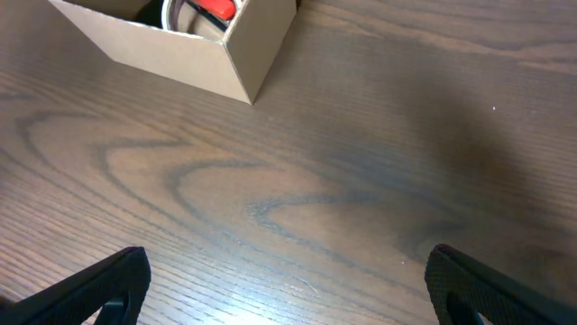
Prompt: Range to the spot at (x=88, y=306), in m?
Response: 0.069 m.

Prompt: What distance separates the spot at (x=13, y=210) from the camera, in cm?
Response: 30.9 cm.

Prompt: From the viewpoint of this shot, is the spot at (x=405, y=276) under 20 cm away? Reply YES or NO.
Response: NO.

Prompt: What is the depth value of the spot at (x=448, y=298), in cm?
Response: 8.2 cm.

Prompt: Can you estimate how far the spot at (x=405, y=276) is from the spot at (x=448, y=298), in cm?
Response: 18.8 cm.

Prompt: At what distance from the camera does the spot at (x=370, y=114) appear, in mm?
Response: 300 mm.

